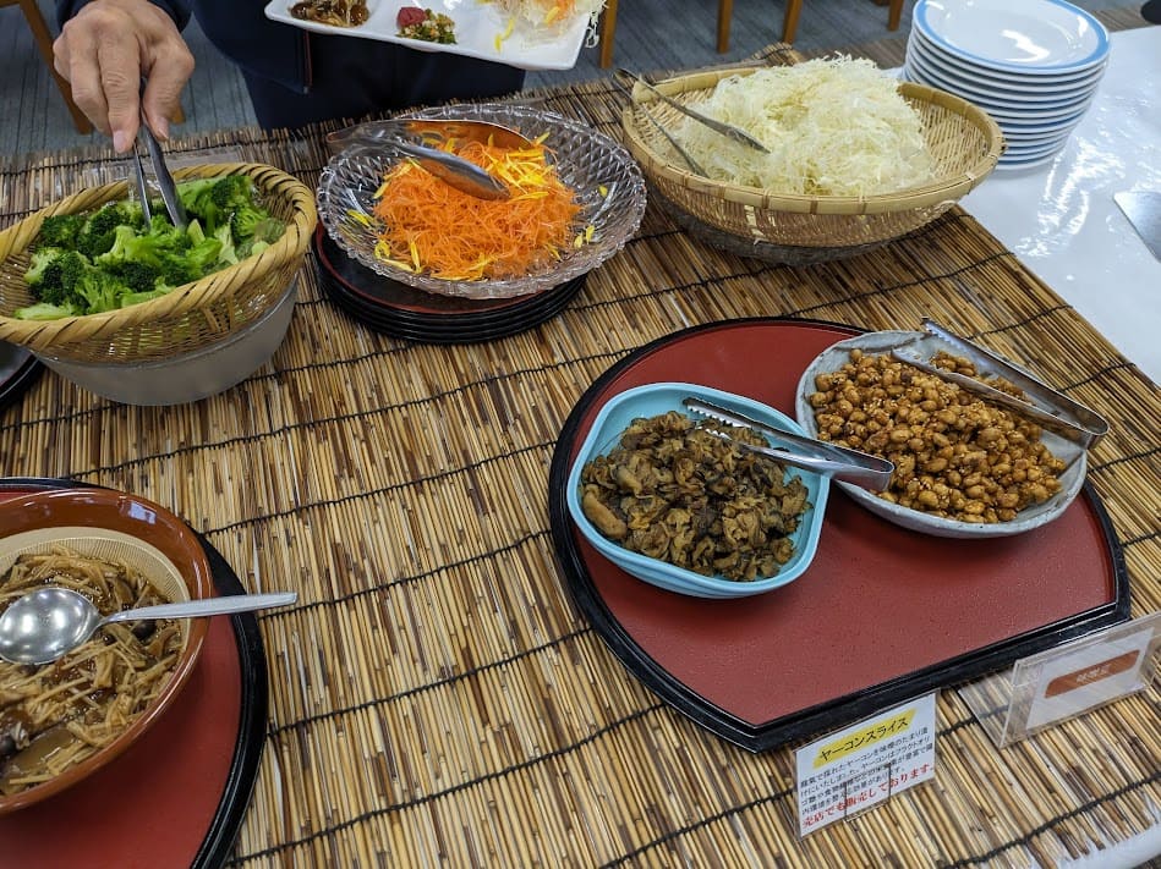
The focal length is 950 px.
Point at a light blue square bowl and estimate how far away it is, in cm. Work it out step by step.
Position in the image: (662, 568)
Edge pixels: (593, 424), (809, 566)
Span in the image = √((809 - 593)² + (566 - 424)²) = 258 px
Physical span ≈ 17.2 cm
Depth = focal length × physical span / span in the image = 950 × 17.2 / 258 = 63.3 cm
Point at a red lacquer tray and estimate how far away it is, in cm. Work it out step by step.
Position in the image: (848, 587)
Edge pixels: (549, 513), (1127, 616)
Span in the image = √((1127 - 549)² + (616 - 513)²) = 587 px
Physical span ≈ 37.9 cm
Depth = focal length × physical span / span in the image = 950 × 37.9 / 587 = 61.3 cm
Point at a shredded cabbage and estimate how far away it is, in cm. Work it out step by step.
Position in the image: (812, 130)
Edge pixels: (680, 125), (923, 137)
Span in the image = √((923 - 680)² + (137 - 125)²) = 243 px
Physical span ≈ 22.0 cm
Depth = focal length × physical span / span in the image = 950 × 22.0 / 243 = 86.0 cm
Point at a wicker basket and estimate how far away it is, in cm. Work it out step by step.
Position in the image: (809, 215)
Edge pixels: (647, 179), (992, 168)
Span in the image = √((992 - 647)² + (179 - 168)²) = 345 px
Physical span ≈ 29.2 cm
Depth = focal length × physical span / span in the image = 950 × 29.2 / 345 = 80.4 cm
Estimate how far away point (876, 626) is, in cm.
60.8
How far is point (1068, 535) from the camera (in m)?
0.649
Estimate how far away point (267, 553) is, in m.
0.658
